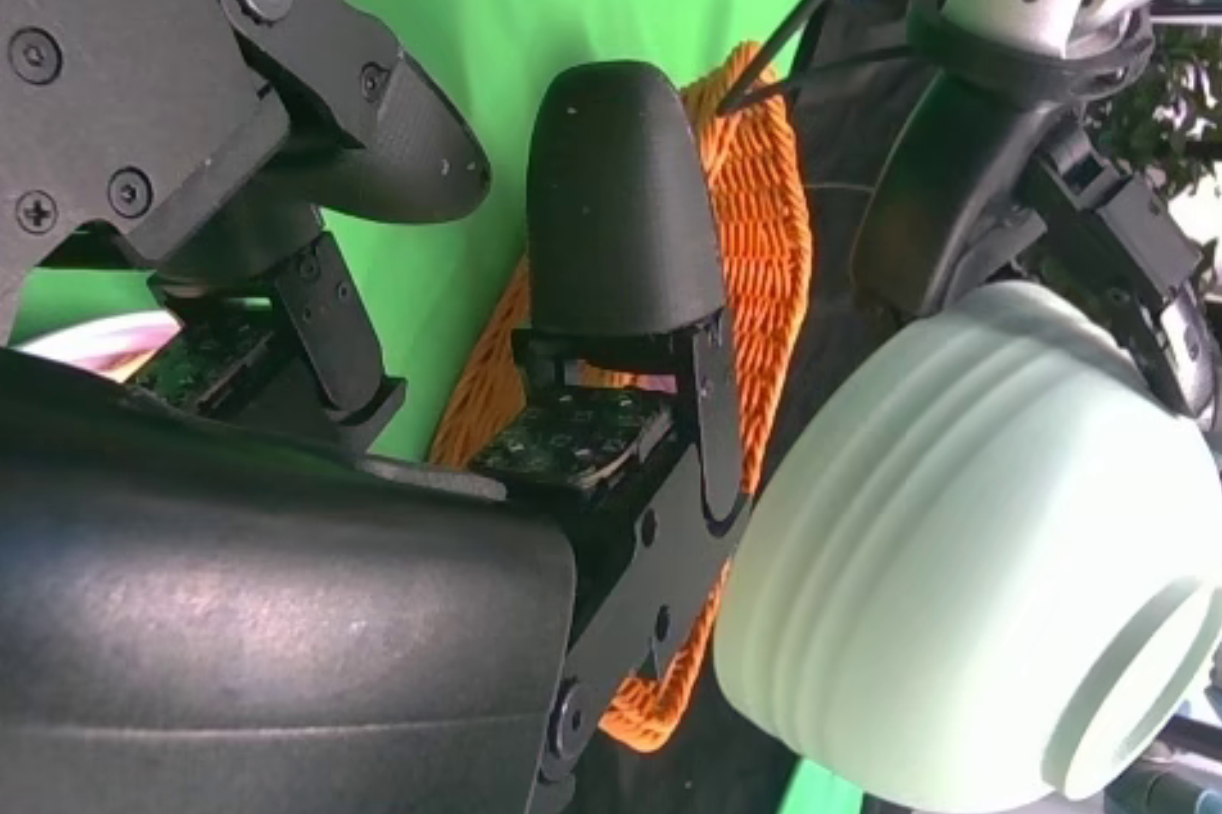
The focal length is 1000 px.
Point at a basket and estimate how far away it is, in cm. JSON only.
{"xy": [745, 245], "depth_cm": 55.7}
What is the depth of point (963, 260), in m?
0.324
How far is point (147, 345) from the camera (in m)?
0.260
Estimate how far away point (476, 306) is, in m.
0.413
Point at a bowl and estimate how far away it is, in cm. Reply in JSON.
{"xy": [966, 594], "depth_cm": 28.8}
